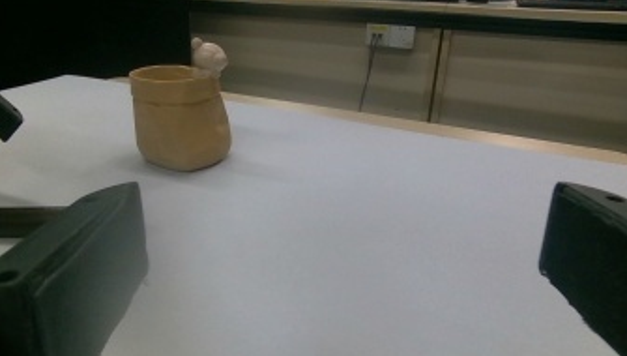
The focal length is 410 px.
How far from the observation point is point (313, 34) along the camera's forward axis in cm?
154.6

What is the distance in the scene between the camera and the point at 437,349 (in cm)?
19.0

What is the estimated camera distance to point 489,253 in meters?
0.255

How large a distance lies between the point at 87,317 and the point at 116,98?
542mm

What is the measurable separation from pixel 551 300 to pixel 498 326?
4.0cm

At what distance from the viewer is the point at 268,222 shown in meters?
0.282

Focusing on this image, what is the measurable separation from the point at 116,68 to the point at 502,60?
130.3cm

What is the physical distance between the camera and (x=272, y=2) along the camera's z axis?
1.469 metres

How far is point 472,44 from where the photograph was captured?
1.386m

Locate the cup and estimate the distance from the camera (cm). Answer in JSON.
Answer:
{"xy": [180, 118], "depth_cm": 32.5}

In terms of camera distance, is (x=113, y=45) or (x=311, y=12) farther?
(x=311, y=12)

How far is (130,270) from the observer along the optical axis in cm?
7.6

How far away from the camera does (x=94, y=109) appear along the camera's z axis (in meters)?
0.492

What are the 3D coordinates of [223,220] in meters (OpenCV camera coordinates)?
(-0.062, 0.029, 0.282)

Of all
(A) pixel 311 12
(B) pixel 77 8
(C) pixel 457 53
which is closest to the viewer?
(B) pixel 77 8

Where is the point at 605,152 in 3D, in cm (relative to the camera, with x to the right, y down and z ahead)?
(32.5, -2.8, 45.7)

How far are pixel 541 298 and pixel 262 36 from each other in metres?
1.574

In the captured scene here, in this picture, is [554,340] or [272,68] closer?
[554,340]
